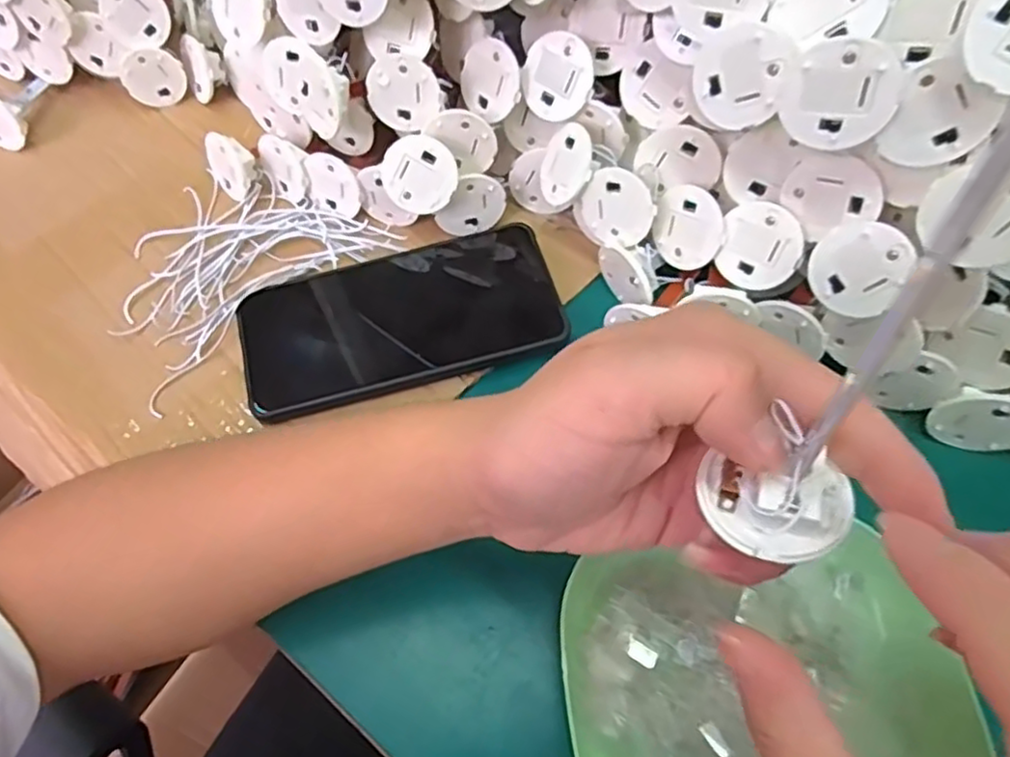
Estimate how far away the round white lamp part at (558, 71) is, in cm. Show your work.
Endpoints: (558, 30), (558, 122)
Physical size ≈ 4.5 cm
Size in pixels = 122 − 30 = 92 px
Focal length ≈ 680 px
Depth = focal length × physical size ÷ size in pixels = 680 × 4.5 ÷ 92 = 33.3 cm
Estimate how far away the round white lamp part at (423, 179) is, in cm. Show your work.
Endpoints: (419, 134), (419, 215)
Physical size ≈ 4.2 cm
Size in pixels = 215 − 134 = 81 px
Depth = focal length × physical size ÷ size in pixels = 680 × 4.2 ÷ 81 = 35.3 cm
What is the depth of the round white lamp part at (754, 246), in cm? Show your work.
Endpoints: (717, 252), (804, 252)
Physical size ≈ 3.9 cm
Size in pixels = 804 − 717 = 87 px
Depth = focal length × physical size ÷ size in pixels = 680 × 3.9 ÷ 87 = 30.5 cm
